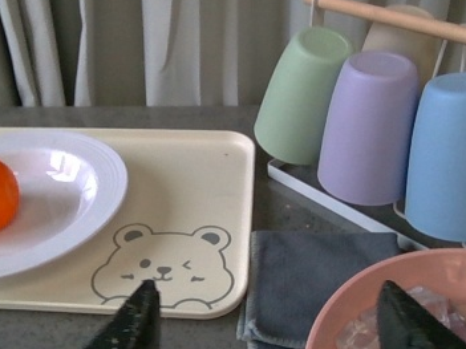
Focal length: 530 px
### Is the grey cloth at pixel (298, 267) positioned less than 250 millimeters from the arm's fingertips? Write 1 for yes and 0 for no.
0

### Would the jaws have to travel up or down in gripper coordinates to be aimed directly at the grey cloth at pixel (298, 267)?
down

